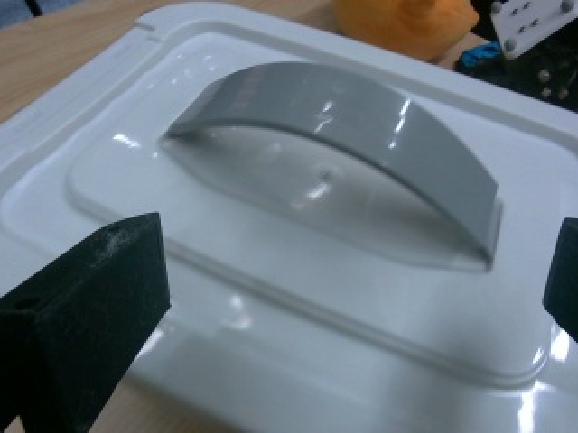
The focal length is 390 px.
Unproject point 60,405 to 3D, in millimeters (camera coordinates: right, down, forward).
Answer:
(-34, 29, 62)

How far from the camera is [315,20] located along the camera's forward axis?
45.1 centimetres

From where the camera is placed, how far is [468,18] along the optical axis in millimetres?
355

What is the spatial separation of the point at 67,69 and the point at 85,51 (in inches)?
1.21

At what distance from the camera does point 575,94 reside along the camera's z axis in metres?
0.233

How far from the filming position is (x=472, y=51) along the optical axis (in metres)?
0.396

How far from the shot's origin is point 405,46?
0.364 meters

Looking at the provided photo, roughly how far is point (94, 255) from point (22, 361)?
0.064 feet

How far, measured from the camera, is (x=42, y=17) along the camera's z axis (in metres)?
0.438

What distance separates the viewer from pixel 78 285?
65mm

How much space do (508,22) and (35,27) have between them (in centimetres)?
44.8

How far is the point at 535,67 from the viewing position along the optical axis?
9.26 inches

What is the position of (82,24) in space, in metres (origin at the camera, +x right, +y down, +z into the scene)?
(-0.218, -0.204, 0.432)

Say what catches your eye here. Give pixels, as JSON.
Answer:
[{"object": "handle", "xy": [342, 143]}]
